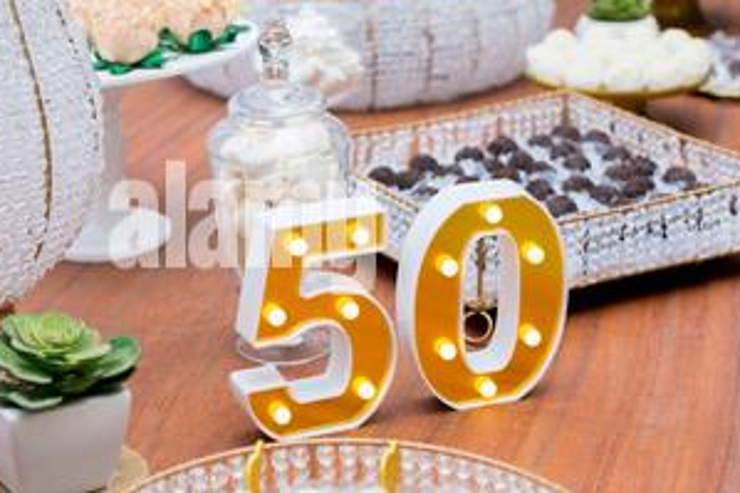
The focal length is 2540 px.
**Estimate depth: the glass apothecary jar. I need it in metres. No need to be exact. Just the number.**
1.7

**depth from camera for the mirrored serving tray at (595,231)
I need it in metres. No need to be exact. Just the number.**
1.7

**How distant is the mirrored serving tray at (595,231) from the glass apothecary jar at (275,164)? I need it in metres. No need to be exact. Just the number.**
0.2

